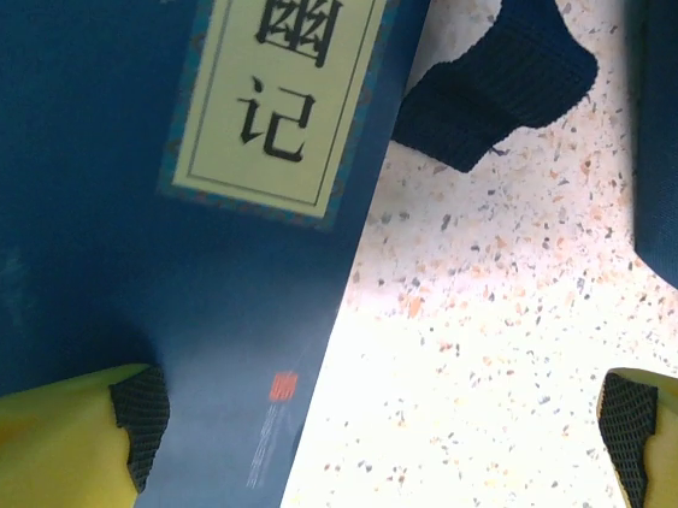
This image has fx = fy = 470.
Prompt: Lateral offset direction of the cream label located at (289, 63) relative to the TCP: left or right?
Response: Should be left.

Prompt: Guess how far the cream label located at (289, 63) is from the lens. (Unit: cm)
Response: Estimated at 8.9 centimeters.

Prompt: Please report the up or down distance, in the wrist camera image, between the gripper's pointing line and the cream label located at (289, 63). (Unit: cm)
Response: That's 5.9 centimeters up, gripper frame.

